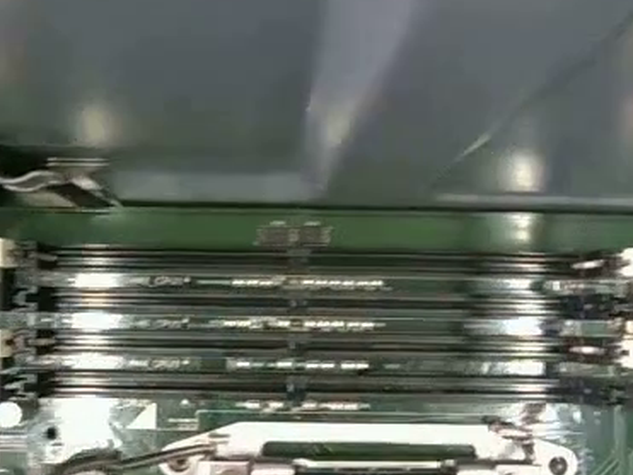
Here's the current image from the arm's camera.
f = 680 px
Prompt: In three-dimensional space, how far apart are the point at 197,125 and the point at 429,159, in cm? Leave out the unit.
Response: 4

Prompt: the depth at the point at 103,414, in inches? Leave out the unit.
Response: 6

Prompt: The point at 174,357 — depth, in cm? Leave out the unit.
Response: 16

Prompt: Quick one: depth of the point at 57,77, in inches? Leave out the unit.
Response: 4

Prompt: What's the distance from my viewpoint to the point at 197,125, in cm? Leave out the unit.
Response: 12

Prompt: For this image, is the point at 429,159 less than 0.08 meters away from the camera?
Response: nope

